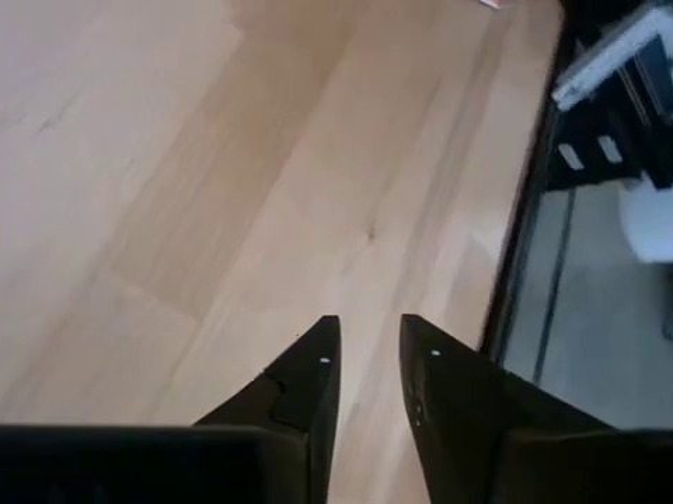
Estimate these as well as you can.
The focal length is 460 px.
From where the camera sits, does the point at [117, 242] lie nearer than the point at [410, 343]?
Nope
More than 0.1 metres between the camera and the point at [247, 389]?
Nope
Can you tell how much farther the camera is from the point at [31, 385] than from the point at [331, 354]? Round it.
0.06 metres
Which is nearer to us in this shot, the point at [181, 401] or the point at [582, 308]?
The point at [181, 401]
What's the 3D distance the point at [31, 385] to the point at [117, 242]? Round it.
0.05 metres
